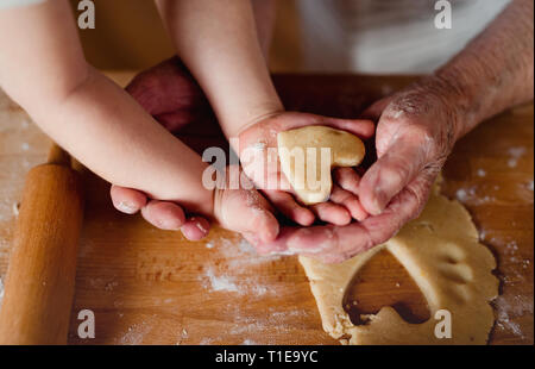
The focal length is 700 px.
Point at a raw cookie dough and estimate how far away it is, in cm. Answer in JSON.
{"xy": [430, 269], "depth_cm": 49.6}
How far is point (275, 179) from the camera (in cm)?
48.0
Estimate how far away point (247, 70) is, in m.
0.53
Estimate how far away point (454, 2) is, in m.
0.64
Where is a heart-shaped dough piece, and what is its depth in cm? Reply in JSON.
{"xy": [316, 158], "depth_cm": 46.5}
